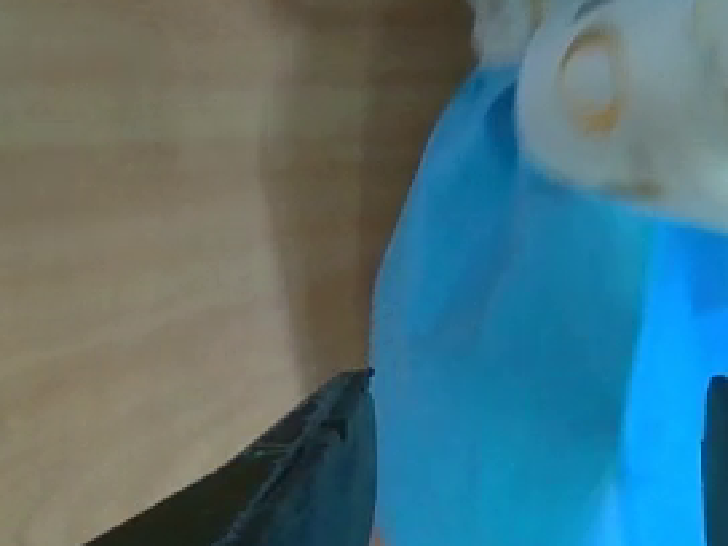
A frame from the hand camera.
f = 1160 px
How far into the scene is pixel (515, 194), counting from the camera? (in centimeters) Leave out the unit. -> 15.2
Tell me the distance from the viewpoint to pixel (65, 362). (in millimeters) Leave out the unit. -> 189
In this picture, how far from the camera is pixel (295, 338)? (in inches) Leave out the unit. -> 7.8
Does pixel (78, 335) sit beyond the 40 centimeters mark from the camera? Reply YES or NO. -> NO
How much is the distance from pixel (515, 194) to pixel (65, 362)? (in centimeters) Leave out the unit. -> 7.9
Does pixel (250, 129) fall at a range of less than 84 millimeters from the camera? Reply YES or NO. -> NO
